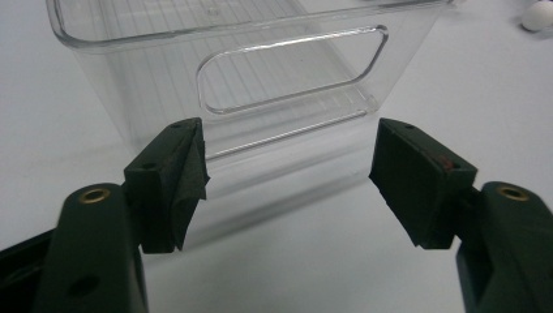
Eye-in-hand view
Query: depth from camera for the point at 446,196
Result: 7.8 cm, roughly.
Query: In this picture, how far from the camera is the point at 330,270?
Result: It's 13.5 cm away.
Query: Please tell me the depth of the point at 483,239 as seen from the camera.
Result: Depth: 6.7 cm.
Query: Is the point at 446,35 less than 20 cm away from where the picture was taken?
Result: No.
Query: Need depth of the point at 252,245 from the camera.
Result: That's 13.6 cm.
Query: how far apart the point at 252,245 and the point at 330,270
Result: approx 3.9 cm
